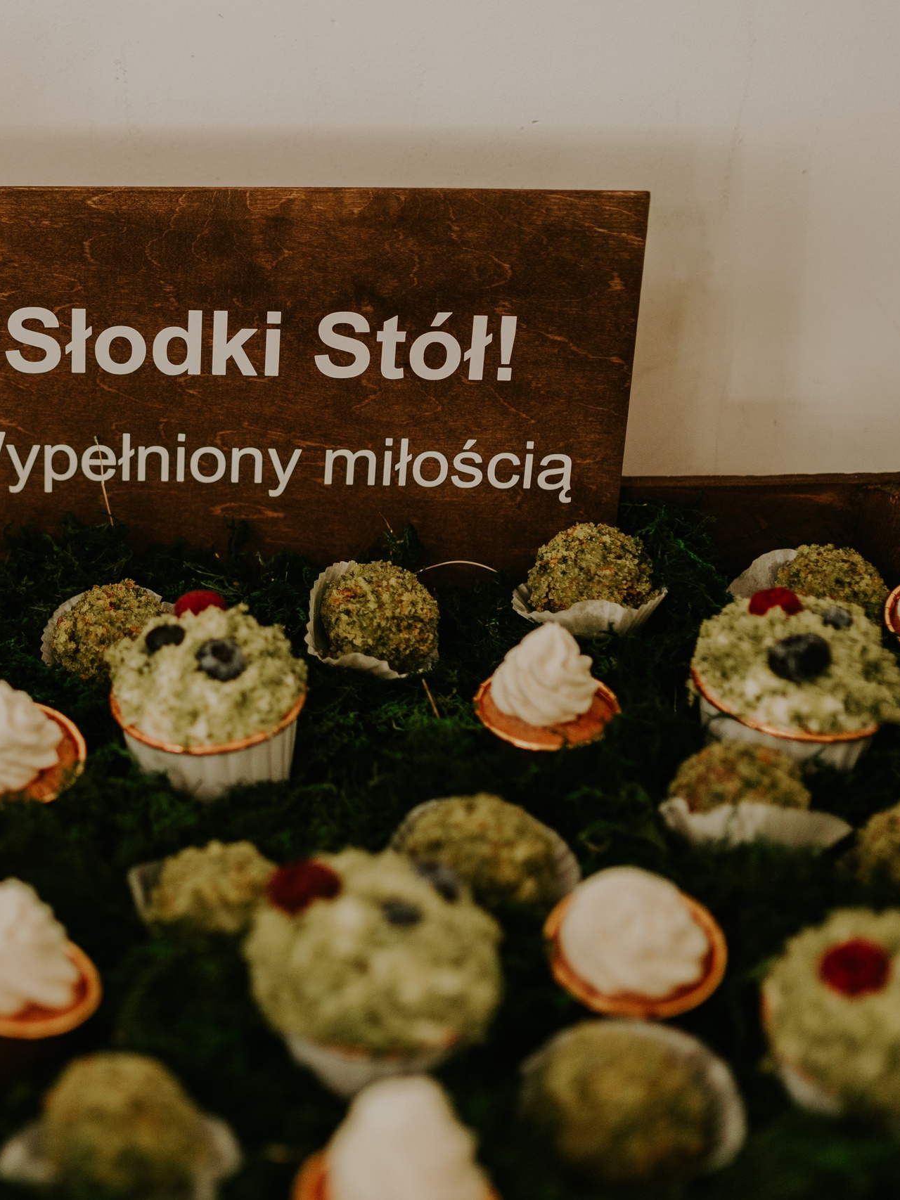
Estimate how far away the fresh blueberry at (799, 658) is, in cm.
57.2
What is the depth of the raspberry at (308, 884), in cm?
49.5
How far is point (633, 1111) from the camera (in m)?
0.459
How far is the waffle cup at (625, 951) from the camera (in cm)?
49.9
